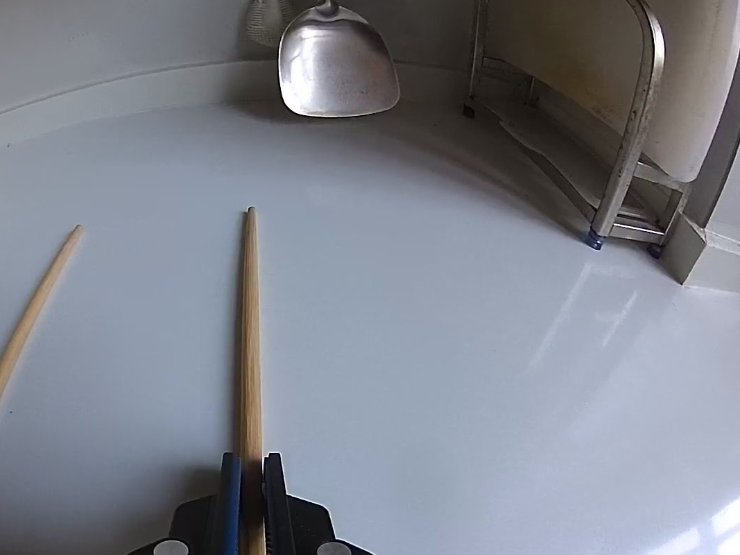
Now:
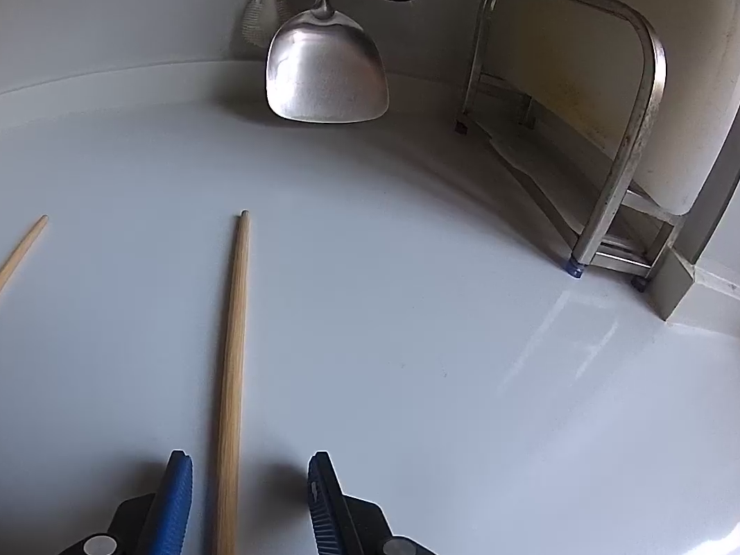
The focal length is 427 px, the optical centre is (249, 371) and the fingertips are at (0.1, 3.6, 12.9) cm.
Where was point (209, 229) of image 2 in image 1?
[220, 229]
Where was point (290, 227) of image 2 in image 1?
[307, 221]
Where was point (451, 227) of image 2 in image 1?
[477, 210]
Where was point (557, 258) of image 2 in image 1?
[578, 232]
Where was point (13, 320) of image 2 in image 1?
[60, 333]
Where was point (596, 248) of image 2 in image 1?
[613, 219]
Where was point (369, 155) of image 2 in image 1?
[387, 146]
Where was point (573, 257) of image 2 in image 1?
[592, 230]
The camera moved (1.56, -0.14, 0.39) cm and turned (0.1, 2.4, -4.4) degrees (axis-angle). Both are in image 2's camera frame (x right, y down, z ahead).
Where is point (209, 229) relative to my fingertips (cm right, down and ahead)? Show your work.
Match in image 1: (220, 229)
Lens distortion: small
Corrected for the turn = (220, 229) rotated by (-0.1, -2.4, 4.4) degrees = (213, 227)
Parallax in x = 213 - 209 = 4 px, too small to triangulate
Depth by eye ≈ 20.5 cm
Right of the camera ≈ -2.0 cm
Down from the camera ≈ -7.1 cm
Offset = (right, down, depth) - fingertips = (-2.0, -7.1, 20.5) - (0.1, 3.6, 12.9) = (-2.1, -10.7, 7.6) cm
Would closing now pinch that exact spot? no
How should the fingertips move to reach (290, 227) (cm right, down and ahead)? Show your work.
Match in image 1: (307, 221)
Lens distortion: too large to triangulate
Depth by eye ≈ 20.7 cm
Right of the camera ≈ 2.1 cm
Down from the camera ≈ -7.3 cm
Offset = (right, down, depth) - fingertips = (2.1, -7.3, 20.7) - (0.1, 3.6, 12.9) = (2.0, -10.9, 7.8) cm
Would closing now pinch that exact spot? no
